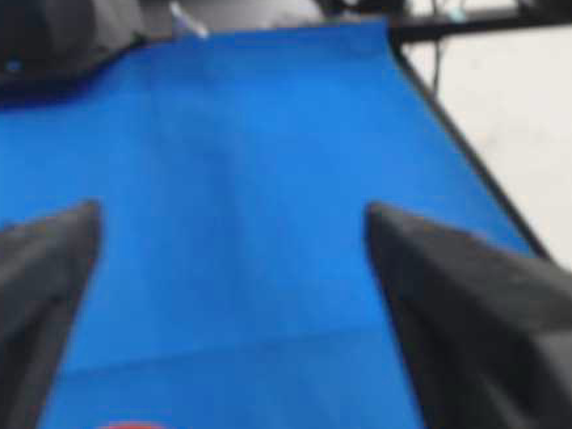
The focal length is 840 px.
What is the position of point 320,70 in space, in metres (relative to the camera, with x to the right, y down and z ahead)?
(0.027, -0.114, 0.661)

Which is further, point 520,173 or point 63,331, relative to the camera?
point 520,173

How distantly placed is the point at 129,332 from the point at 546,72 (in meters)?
1.778

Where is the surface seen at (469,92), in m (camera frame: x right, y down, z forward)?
(0.419, -0.281, 1.947)

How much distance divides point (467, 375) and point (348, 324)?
33.2cm

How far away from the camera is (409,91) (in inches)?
25.40

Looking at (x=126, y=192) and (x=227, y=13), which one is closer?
(x=126, y=192)

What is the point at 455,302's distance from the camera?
11.6 cm

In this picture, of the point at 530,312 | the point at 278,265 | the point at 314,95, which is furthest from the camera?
the point at 314,95

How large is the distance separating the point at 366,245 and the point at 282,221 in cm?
35.5

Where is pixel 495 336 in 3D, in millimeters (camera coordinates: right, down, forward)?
(25, 15, 103)

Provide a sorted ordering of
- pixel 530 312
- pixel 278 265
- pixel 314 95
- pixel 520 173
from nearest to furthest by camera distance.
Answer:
pixel 530 312 < pixel 278 265 < pixel 314 95 < pixel 520 173

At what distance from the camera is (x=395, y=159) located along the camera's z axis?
57.7 centimetres

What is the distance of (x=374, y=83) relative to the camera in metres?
0.653

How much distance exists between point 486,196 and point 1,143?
1.072 feet

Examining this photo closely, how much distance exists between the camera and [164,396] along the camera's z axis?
0.429m

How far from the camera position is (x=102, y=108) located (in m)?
0.603

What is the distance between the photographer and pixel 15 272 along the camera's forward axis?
0.118 meters

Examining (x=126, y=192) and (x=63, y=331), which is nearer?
(x=63, y=331)

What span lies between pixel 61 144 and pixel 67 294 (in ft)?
1.445

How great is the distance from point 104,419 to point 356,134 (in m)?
0.280

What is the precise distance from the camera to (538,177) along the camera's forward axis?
170.3 centimetres

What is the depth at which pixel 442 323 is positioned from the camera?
123mm
